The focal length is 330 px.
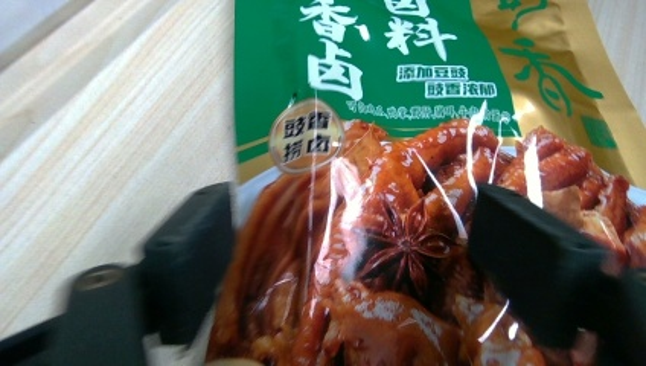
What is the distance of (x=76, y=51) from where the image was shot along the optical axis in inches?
5.09

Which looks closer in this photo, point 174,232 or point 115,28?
point 174,232

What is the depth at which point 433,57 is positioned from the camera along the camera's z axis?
0.416 feet

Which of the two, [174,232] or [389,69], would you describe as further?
[389,69]

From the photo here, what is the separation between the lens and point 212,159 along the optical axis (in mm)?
115

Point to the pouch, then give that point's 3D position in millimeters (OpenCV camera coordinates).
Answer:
(396, 153), at (24, -10, 107)

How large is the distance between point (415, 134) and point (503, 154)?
0.030 meters

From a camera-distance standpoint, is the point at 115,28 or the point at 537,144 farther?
the point at 115,28

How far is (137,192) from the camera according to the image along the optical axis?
0.355 ft

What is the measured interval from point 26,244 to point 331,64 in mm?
113

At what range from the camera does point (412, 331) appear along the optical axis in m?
0.086

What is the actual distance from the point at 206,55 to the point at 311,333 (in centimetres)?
11.2

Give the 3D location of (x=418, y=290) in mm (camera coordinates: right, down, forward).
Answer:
(26, 29, 90)

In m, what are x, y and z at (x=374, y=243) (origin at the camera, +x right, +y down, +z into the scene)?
(0.014, 0.017, 0.094)

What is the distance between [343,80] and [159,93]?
2.74 inches

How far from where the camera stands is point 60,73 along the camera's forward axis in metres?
0.124

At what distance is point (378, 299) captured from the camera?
88 mm

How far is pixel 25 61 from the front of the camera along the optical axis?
125 millimetres
